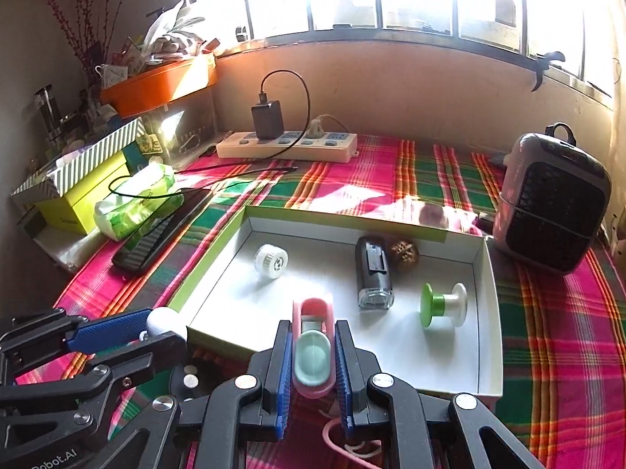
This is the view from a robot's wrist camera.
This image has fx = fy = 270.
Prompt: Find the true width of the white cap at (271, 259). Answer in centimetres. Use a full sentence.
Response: For the white cap at (271, 259), the width is 2.9 cm.

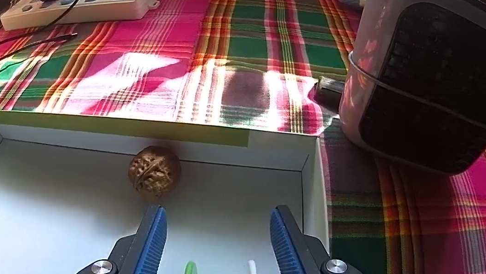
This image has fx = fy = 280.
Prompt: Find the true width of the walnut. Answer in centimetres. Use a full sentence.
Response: For the walnut, the width is 2.9 cm.

